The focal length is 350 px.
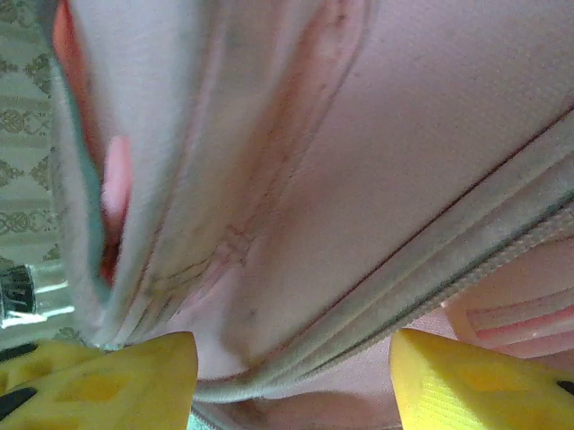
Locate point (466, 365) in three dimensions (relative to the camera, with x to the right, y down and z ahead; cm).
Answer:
(3.6, 3.1, 7.1)

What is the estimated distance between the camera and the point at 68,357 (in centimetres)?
13.0

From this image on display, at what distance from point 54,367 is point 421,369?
131mm

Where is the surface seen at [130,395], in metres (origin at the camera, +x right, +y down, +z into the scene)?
(-0.029, 0.033, 0.063)

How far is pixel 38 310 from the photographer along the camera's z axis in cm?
37.3

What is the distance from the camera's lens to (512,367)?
69 millimetres

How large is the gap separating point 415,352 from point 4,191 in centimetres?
58.6

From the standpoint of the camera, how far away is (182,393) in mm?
83

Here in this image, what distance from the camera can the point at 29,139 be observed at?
0.488m

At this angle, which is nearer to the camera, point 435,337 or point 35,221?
point 435,337

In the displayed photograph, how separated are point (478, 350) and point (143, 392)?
2.72 inches

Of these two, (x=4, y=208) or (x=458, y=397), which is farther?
(x=4, y=208)

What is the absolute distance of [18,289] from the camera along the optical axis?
364mm

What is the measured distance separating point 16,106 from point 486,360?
60.3cm

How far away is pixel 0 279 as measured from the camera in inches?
14.12

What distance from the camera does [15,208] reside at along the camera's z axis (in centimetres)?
48.9

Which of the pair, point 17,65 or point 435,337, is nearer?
point 435,337
